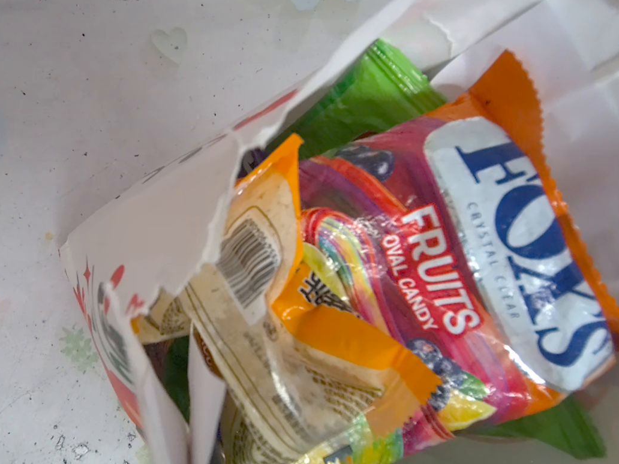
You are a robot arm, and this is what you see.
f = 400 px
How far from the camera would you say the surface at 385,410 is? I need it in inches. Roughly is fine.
Roughly 5 in.
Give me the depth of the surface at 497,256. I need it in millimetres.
Estimated at 146 mm.
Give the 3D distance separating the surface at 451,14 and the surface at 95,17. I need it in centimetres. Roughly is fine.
Roughly 30 cm.
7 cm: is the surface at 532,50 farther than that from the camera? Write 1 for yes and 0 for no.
1
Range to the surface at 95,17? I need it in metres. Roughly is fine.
Maybe 0.32 m.
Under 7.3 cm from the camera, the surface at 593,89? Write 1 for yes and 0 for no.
0
